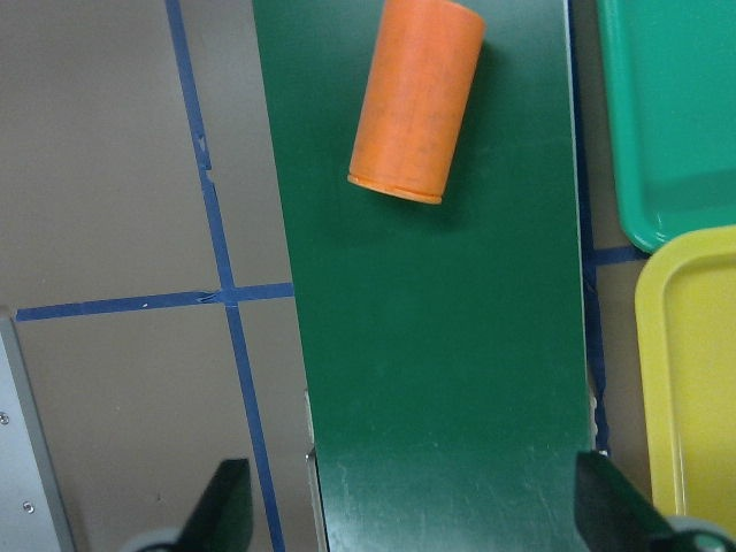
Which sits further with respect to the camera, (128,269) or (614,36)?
(128,269)

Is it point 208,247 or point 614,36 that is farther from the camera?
point 208,247

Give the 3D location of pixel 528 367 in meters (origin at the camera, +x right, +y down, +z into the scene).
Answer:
(0.079, 0.049, 0.273)

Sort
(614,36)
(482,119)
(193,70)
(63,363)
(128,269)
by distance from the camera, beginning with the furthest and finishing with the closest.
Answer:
(63,363) > (128,269) > (193,70) > (614,36) > (482,119)

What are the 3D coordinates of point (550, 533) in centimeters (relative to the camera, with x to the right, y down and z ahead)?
(9.5, 14.2, 28.8)

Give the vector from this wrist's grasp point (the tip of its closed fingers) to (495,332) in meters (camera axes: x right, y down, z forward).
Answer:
(0.051, -0.029, 0.114)

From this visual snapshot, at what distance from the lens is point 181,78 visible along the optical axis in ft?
1.165

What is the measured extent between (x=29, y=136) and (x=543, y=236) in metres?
0.367

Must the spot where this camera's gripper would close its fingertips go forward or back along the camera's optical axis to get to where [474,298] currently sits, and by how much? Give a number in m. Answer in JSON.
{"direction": "forward", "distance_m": 0.113}

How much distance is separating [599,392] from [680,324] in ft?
0.209

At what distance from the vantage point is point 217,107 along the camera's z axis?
354 millimetres

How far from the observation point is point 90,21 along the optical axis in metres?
0.360

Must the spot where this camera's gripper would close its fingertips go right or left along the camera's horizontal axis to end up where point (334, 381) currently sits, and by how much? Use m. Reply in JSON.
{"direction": "left", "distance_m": 0.034}

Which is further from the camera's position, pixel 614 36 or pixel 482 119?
pixel 614 36

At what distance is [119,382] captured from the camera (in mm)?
412

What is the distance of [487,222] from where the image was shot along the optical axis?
265 millimetres

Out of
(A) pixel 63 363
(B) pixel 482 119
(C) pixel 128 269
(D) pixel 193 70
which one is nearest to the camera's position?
(B) pixel 482 119

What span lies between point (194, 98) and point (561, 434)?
30.7 cm

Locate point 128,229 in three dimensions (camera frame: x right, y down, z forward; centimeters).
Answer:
(-17.9, -3.1, 38.5)

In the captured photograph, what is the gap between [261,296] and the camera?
0.374m

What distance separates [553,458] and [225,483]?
0.204 m

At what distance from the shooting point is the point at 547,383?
273 millimetres

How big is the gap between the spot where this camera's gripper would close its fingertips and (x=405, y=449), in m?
0.142

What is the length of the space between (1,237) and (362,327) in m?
0.312

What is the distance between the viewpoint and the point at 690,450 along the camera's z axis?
0.334 meters

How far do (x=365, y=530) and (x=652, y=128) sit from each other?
0.286 metres

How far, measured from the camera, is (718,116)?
0.968ft
